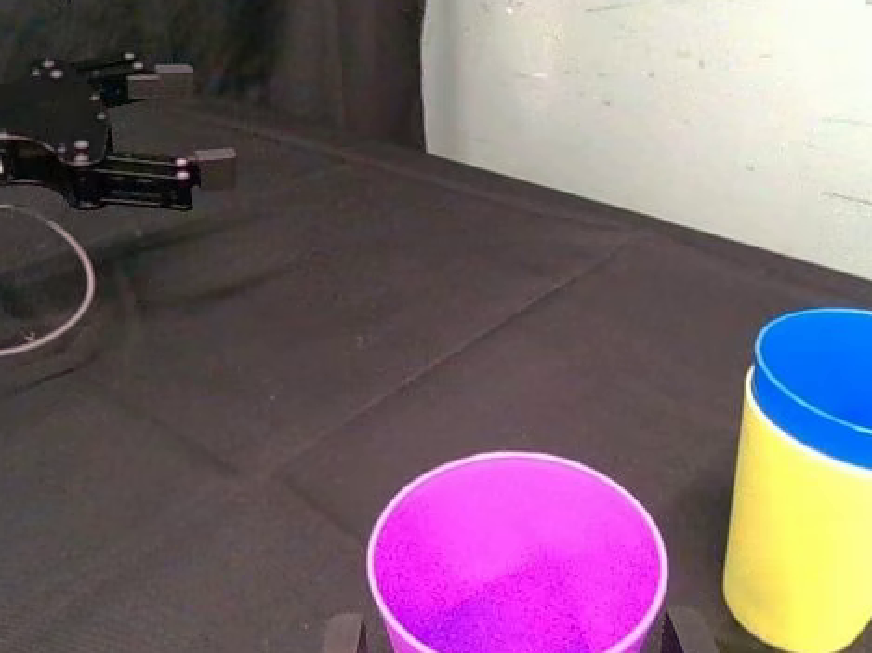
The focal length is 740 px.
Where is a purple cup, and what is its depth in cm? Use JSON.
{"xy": [517, 568], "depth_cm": 20.1}
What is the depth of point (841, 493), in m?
0.178
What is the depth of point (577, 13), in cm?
76.8
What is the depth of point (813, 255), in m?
0.708
